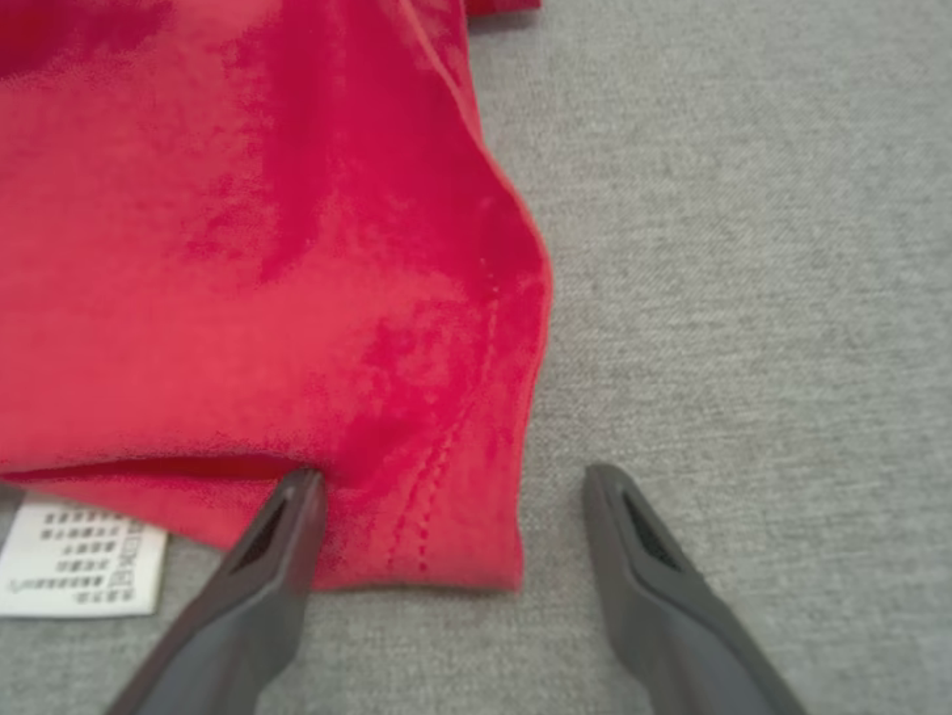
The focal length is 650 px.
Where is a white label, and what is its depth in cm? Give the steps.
Location: (74, 556)
Endpoints: (64, 618), (89, 507)
Span in the image = sqrt((89 - 64)^2 + (618 - 507)^2) = 114 px
Physical span ≈ 1.8 cm
Distance = focal length * physical span / span in the image = 650 * 1.8 / 114 = 10.3 cm
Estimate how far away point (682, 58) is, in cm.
15.8
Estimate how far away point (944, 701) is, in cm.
8.2
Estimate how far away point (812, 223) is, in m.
0.124
